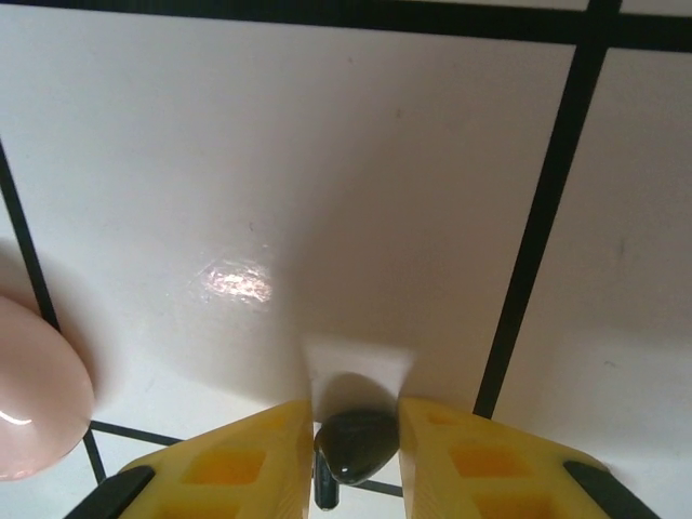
the spot at pixel <378, 51> observed depth	6.1 cm
viewer distance to the spot at pixel <342, 157>	6.9 cm
distance the spot at pixel <655, 377> to the spot at pixel <42, 201>	12.1 cm
direct distance the spot at pixel <65, 424>–the spot at pixel <138, 222>	5.1 cm
the spot at pixel <547, 374> to the spot at pixel <378, 51> straight line	6.5 cm
